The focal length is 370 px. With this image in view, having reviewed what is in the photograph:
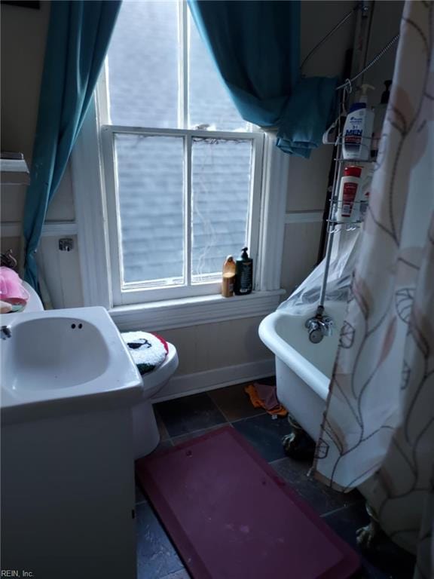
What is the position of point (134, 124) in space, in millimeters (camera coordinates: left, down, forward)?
(358, -714, 1589)

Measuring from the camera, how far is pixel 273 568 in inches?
46.6

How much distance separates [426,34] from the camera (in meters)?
0.66

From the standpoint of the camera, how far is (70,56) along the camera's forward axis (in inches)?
49.9

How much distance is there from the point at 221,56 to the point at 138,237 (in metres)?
0.85

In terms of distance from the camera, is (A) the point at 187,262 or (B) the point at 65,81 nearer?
(B) the point at 65,81

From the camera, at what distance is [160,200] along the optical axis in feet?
5.68

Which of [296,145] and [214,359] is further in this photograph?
[214,359]

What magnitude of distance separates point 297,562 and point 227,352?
105 cm

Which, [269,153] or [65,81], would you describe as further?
[269,153]

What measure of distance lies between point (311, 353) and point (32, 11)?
1.72 metres

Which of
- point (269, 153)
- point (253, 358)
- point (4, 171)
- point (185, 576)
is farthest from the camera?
point (253, 358)

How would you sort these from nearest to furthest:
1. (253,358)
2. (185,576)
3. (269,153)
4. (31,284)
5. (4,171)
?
(4,171), (185,576), (31,284), (269,153), (253,358)

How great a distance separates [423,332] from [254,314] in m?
1.33

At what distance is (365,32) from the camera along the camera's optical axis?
1.70 m

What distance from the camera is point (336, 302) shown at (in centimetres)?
171

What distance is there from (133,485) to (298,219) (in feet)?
5.07

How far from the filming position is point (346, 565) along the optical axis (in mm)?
1197

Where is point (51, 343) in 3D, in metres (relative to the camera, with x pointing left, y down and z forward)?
(0.49, 0.16, 1.08)

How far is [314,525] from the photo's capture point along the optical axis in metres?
1.32

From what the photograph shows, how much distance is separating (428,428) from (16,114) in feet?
5.29

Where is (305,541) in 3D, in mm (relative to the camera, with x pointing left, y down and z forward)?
(-306, 871, 1267)

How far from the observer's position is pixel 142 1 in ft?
4.80
